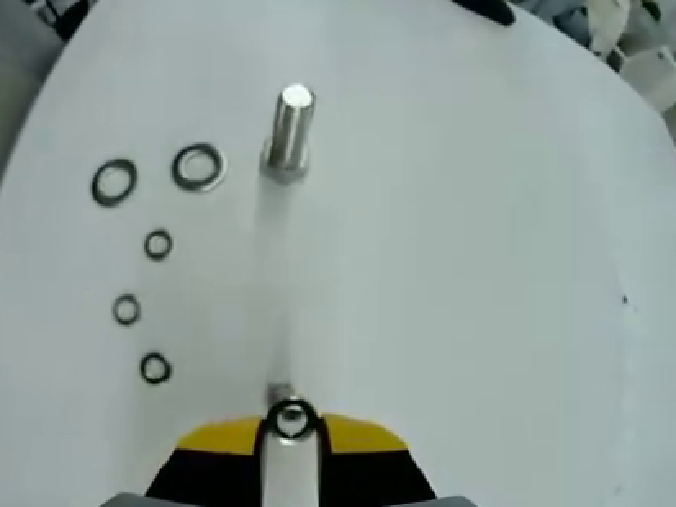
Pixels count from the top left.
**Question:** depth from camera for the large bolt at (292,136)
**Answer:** about 180 millimetres

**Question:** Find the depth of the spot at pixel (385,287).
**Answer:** about 213 millimetres

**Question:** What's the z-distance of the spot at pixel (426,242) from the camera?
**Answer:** about 229 millimetres

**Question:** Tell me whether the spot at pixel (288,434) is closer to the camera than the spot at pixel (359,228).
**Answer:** yep

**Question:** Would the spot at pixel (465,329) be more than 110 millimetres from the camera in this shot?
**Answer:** yep

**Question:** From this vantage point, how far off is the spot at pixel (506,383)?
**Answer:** about 217 millimetres

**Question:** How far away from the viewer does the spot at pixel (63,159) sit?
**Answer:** about 183 millimetres

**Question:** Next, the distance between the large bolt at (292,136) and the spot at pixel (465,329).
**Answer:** about 163 millimetres

